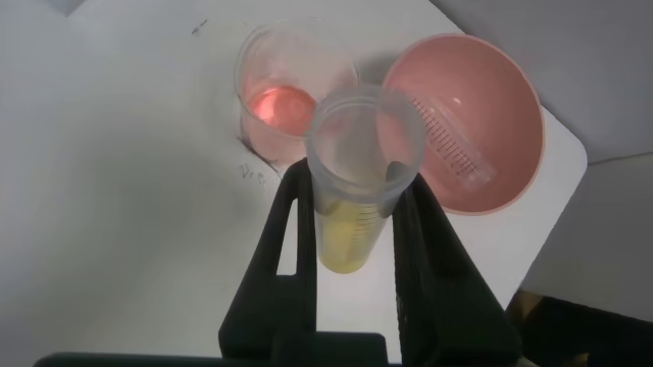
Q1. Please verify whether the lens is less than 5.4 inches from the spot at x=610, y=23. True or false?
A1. false

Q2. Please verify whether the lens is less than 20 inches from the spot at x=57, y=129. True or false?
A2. true

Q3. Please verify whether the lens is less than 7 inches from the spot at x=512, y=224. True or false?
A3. false

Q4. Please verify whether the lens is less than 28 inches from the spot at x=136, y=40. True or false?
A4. true

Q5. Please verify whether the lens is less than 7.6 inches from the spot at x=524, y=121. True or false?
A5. false

